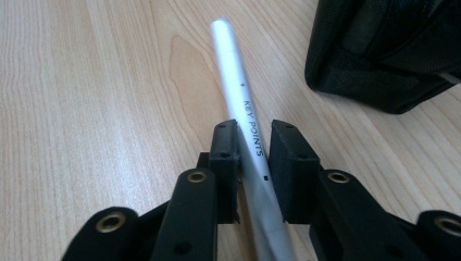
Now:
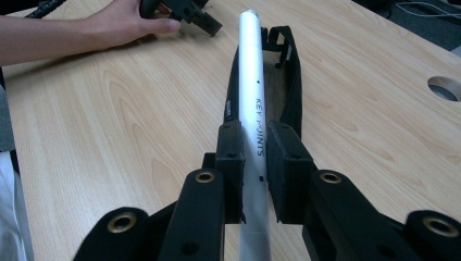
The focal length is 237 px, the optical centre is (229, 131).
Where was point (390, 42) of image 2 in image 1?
out of view
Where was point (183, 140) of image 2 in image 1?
[229, 14]
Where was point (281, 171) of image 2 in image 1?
on the gripper
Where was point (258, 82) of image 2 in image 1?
moved
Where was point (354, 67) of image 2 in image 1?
out of view
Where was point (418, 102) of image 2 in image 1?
out of view
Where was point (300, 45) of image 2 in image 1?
out of view
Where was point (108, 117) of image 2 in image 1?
out of view
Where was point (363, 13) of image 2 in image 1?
out of view
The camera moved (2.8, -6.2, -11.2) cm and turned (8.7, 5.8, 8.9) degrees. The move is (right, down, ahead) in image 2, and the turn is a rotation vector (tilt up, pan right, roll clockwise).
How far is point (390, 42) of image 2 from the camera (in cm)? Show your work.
In image 1: out of view, so can't triangulate
Depth ≈ 39.2 cm
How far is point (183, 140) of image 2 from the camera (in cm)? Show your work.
In image 1: (229, 14)
Lens distortion: small
With the camera's turn undone = (229, 14) rotated by (-8.7, -5.8, -8.9) degrees = (191, 58)
Disparity in y = 58 − 140 = -82 px
Pixels from centre = 58 − 131 = -73 px
Depth = (focal length × move down − pixels from centre × move ahead) / disparity = (237 × (-6.2) − (-73) × (-11.2)) / (-82) = (-1469.4 − 817.6) / (-82) = -2287 / (-82) = 27.9 cm
